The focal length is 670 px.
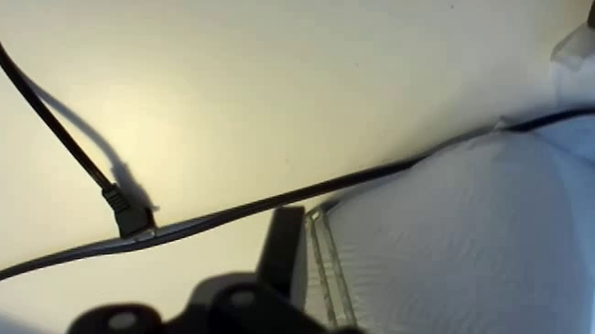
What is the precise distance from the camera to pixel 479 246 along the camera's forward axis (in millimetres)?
405

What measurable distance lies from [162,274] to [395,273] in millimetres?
194

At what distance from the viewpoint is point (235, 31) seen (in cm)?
44.5

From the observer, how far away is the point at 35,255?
50.2 centimetres

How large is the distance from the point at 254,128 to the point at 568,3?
0.24 m

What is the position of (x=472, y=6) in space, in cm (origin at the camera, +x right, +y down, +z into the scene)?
(12.0, -11.0, 44.9)

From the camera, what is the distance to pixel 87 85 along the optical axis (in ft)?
1.49

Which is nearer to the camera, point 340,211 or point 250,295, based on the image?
point 250,295

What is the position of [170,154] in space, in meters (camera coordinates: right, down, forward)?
(-0.087, -0.009, 0.477)

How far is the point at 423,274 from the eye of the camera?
401 mm

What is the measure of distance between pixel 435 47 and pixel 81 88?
0.780ft

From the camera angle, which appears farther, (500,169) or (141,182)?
(141,182)

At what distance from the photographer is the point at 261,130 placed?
18.70 inches

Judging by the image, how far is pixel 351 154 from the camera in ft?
1.60

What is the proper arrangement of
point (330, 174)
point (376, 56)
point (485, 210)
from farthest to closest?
point (330, 174) > point (376, 56) > point (485, 210)

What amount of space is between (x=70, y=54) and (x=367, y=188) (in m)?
0.22

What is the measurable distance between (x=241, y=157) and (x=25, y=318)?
205mm

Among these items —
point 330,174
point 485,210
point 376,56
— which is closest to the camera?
point 485,210

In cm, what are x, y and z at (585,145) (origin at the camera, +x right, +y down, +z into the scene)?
(22.1, -1.6, 49.6)

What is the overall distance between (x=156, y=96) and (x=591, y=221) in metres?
0.31

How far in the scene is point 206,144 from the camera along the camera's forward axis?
1.563 ft

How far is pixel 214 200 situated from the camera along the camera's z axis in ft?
1.62

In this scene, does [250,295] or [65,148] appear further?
[65,148]
